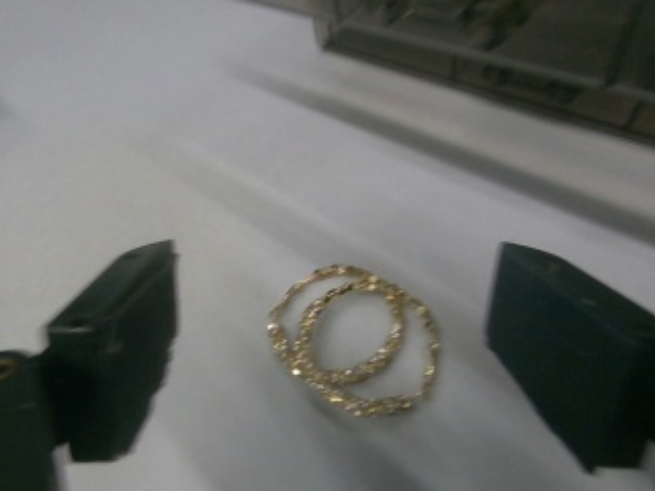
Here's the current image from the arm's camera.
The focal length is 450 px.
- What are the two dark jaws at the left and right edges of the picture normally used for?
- Gripping and holding objects.
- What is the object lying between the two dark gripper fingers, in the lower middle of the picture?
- It is a gold-coloured, sparkling chain-like item arranged in loops.
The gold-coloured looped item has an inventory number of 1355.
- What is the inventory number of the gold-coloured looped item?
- 1355
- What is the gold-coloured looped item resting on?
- The gold-coloured looped item is resting on a pale, smooth surface.
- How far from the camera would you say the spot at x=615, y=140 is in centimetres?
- 18.0 cm
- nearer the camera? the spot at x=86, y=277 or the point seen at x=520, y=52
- the point seen at x=520, y=52
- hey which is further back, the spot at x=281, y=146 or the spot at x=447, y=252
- the spot at x=281, y=146
